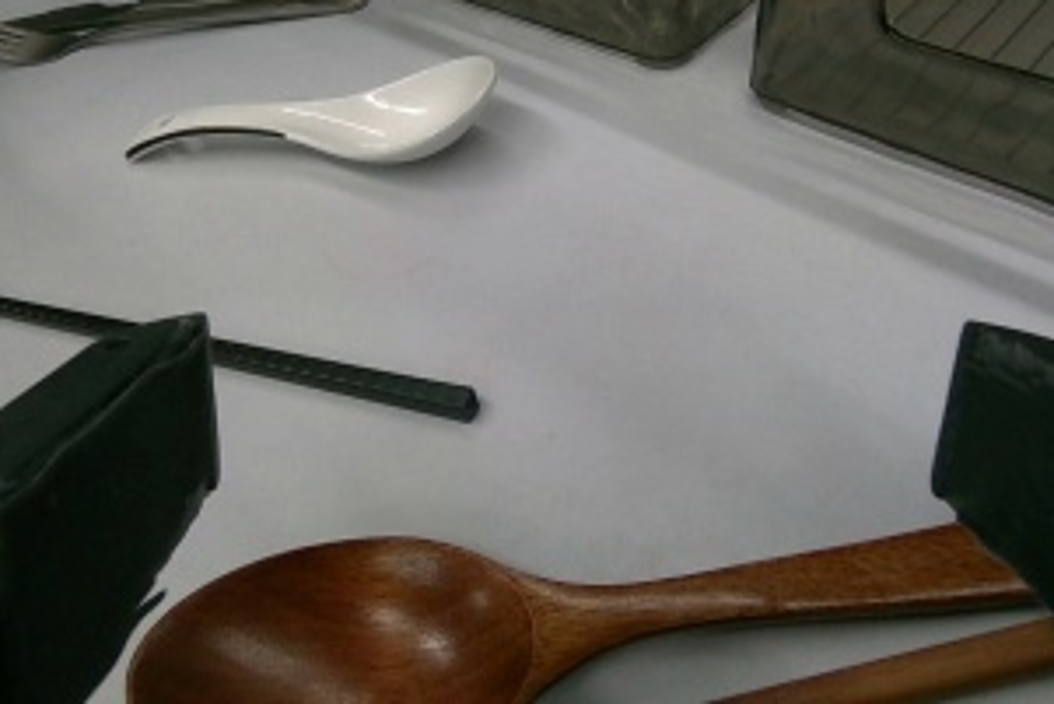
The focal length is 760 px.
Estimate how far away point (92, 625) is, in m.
0.065
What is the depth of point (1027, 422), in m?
0.072
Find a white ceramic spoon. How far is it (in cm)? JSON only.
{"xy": [390, 124], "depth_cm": 22.5}
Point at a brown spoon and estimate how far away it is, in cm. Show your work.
Position in the image: (365, 621)
Edge pixels: (154, 625), (935, 610)
Size in pixels = √((935 - 154)² + (625 - 610)²) = 781 px
Actual size ≈ 13.0 cm
Distance from the camera = focal length × actual size / size in pixels = 760 × 13.0 / 781 = 12.7 cm
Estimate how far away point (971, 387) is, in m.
0.077
